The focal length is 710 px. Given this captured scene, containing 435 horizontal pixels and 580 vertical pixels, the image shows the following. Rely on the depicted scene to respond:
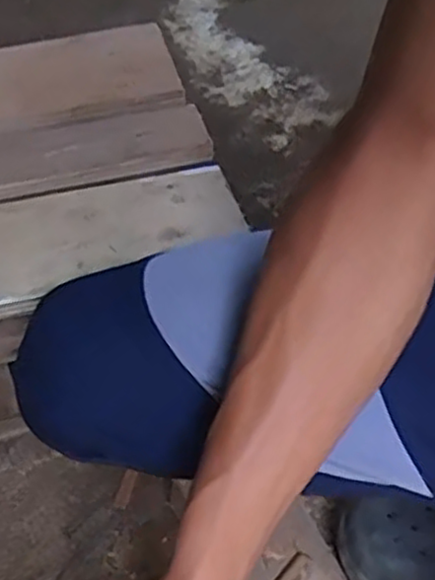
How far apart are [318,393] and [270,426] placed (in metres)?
0.028

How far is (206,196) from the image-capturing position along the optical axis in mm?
545

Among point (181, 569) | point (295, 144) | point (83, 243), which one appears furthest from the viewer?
point (295, 144)

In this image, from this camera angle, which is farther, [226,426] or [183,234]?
[183,234]

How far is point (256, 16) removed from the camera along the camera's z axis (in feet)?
4.206

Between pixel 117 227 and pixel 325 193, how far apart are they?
21.4 centimetres

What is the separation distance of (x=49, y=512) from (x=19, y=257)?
0.268 meters

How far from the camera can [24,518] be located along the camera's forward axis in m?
0.628

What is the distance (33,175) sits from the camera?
554 mm

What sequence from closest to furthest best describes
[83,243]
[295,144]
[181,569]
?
[181,569], [83,243], [295,144]

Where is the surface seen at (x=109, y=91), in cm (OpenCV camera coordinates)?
(-9.4, -16.8, 62.4)

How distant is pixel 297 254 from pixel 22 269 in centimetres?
22.6

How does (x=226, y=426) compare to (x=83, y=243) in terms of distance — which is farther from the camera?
(x=83, y=243)

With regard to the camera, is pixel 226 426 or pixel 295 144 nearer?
pixel 226 426

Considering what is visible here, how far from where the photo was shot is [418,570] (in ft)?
1.857

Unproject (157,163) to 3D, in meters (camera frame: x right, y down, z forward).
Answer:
(-0.049, -0.098, 0.569)

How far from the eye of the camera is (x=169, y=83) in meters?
0.635

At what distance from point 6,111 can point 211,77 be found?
22.73 inches

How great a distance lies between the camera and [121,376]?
1.290 feet

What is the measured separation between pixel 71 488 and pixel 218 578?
1.164 ft

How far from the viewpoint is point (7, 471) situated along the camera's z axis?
64.8cm

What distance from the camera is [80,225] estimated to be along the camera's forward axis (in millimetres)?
518

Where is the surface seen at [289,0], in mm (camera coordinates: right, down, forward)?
(119, -496, 1313)
